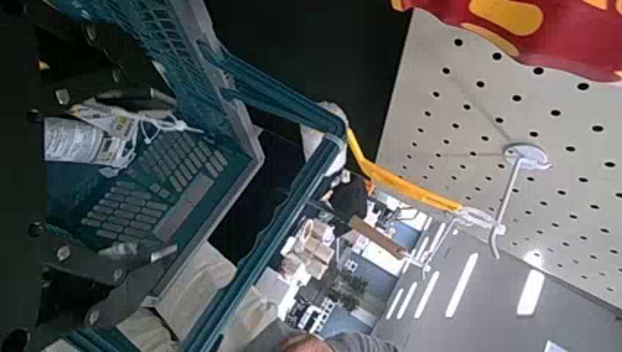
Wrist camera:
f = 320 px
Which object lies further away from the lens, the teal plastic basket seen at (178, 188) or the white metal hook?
The teal plastic basket.

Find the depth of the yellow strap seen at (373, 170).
Roughly 290 mm.

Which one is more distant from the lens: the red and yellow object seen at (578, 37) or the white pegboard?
The white pegboard.

